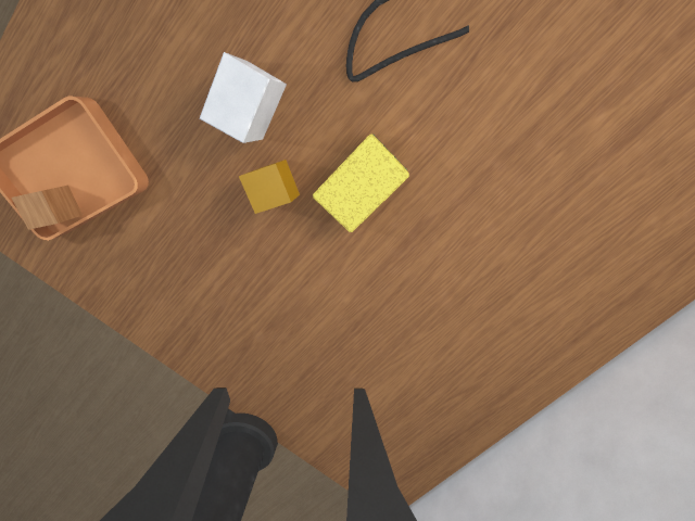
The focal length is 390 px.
| the tray at pixel (x=65, y=159) distance to camera | 17.2 inches |
| the spot at (x=390, y=296) depth value | 17.9 inches |
| closer to camera (the sponge at pixel (x=361, y=183) vs the spot at (x=317, y=305)) | the sponge at pixel (x=361, y=183) |
| Euclidean the spot at (x=390, y=296)–the block at pixel (x=241, y=99) | 10.1 inches |
| real distance the sponge at pixel (x=361, y=183) to the tray at pixel (x=65, y=159) | 12.5 inches |
